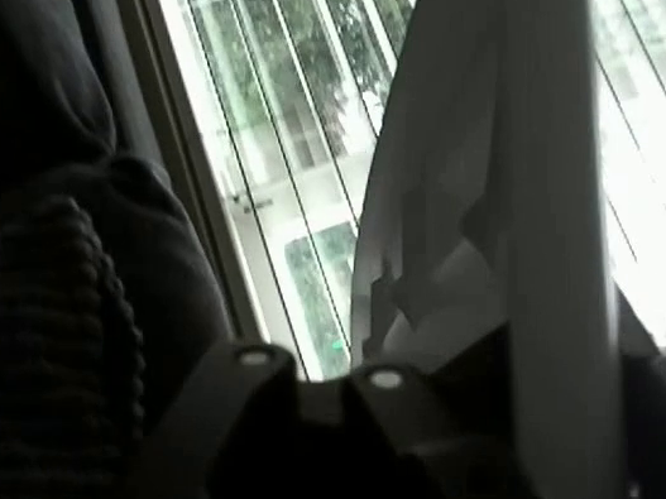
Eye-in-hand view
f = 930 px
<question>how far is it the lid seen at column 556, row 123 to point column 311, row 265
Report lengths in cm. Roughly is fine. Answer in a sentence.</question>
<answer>Measured point to point, the lid seen at column 556, row 123 and point column 311, row 265 are 74 centimetres apart.</answer>
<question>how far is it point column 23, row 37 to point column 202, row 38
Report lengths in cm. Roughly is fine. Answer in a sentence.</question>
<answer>Measured point to point, point column 23, row 37 and point column 202, row 38 are 42 centimetres apart.</answer>
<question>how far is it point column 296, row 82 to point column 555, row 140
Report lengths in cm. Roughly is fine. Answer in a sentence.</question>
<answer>Measured point to point, point column 296, row 82 and point column 555, row 140 are 82 centimetres apart.</answer>
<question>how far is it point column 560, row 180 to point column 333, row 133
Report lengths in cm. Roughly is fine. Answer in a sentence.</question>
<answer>Measured point to point, point column 560, row 180 and point column 333, row 133 are 78 centimetres apart.</answer>
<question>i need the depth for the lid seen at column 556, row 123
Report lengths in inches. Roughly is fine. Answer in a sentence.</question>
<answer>The camera sees the lid seen at column 556, row 123 at a depth of 5 inches.</answer>
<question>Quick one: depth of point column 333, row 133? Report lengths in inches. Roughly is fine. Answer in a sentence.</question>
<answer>The distance between the lens and point column 333, row 133 is 36 inches.</answer>
